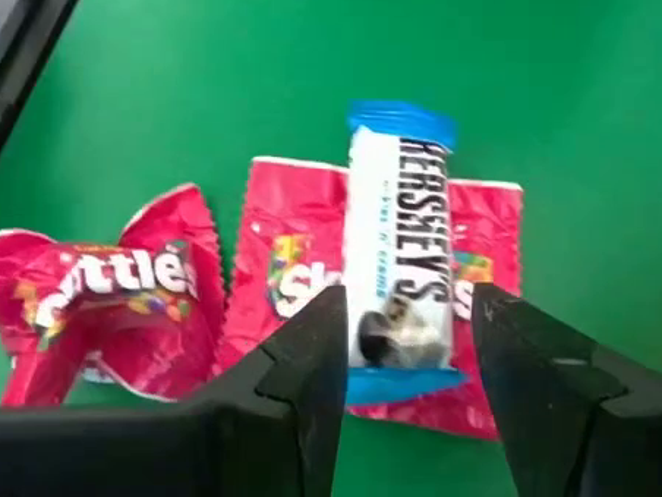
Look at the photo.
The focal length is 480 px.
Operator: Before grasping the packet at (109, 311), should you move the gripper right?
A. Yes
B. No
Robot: B.
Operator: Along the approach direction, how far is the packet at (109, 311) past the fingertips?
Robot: 1.1 centimetres
